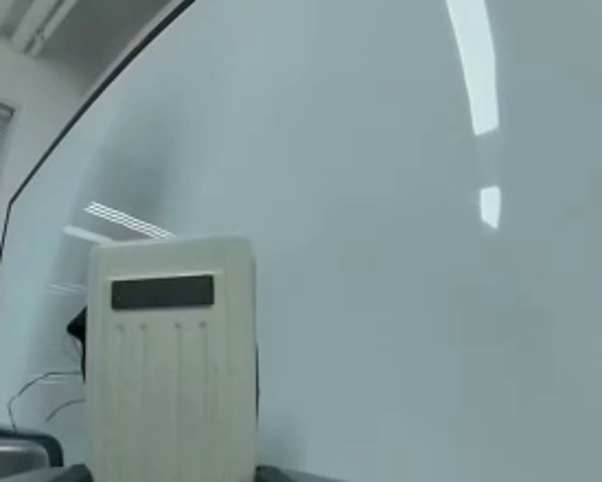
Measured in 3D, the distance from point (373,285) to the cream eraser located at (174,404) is 13.1 cm.
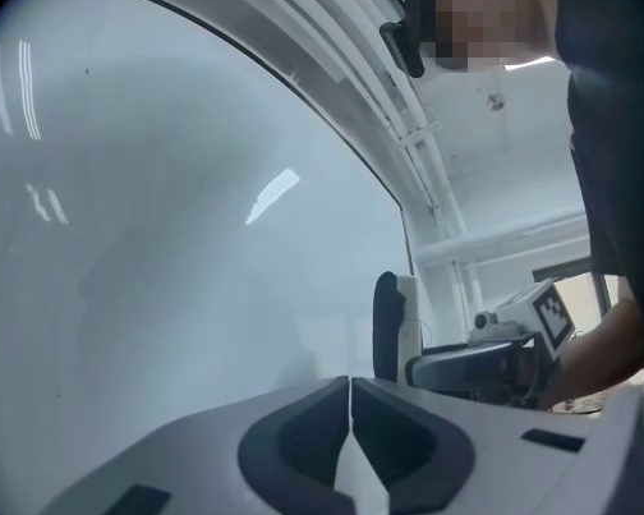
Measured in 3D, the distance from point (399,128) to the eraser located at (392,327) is 176.3 cm.
